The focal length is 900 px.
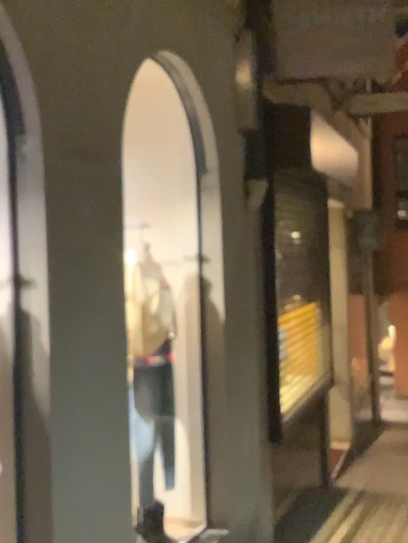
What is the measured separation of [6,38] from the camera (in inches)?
128

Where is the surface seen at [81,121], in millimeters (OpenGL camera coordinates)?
(-481, 591, -3552)

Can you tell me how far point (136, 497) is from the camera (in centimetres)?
417

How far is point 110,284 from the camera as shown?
3661 millimetres

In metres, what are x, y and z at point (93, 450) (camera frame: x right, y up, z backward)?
(-0.43, -0.71, -3.62)

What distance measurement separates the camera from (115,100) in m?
3.88

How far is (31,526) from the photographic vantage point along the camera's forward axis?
337 centimetres

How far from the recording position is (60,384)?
3.41 metres

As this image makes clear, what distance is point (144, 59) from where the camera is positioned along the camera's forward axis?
4.36 metres

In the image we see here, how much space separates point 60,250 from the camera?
3428mm

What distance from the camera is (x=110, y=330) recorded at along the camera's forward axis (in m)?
3.68
